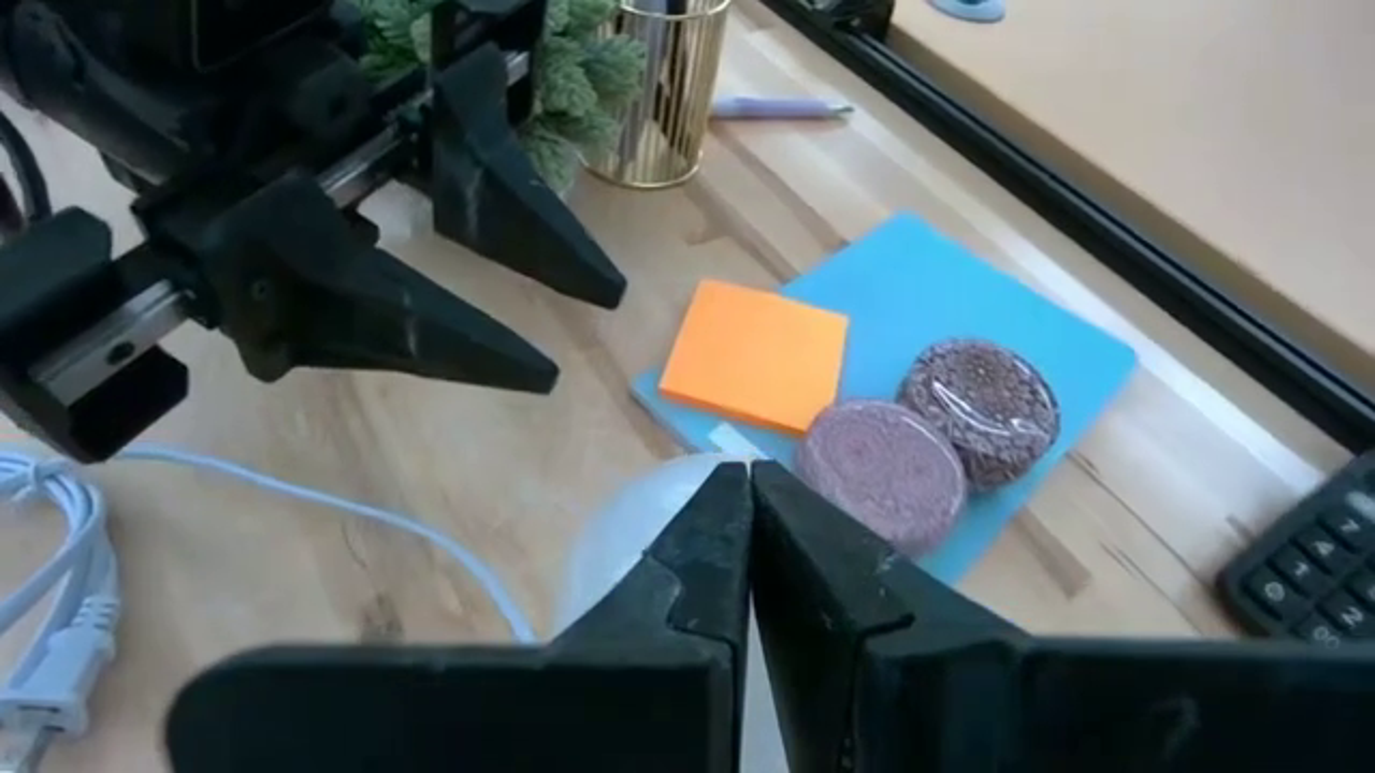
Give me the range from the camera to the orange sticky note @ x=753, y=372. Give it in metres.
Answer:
I'd estimate 0.317 metres.
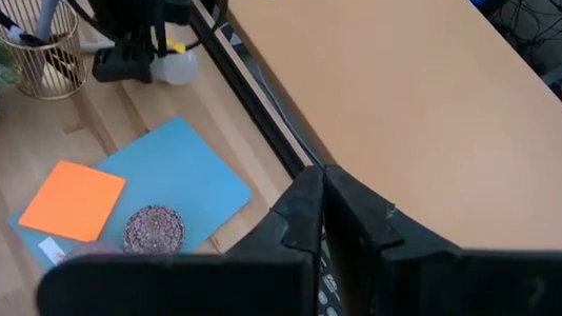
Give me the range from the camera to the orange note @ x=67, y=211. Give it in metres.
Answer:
I'd estimate 0.368 metres.
